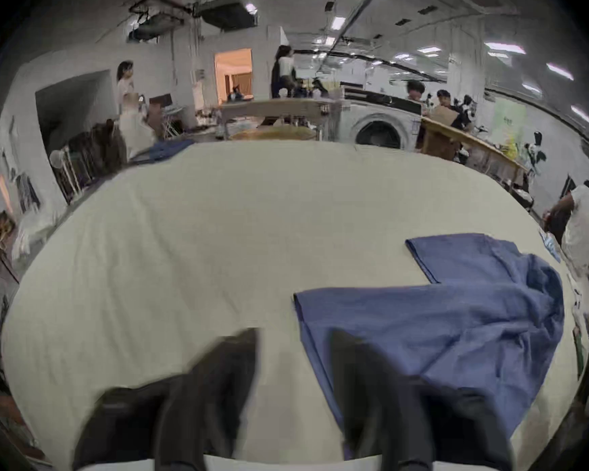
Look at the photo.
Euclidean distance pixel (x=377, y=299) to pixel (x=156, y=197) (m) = 0.476
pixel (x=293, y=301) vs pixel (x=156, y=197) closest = pixel (x=293, y=301)
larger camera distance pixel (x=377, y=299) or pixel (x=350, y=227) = pixel (x=350, y=227)
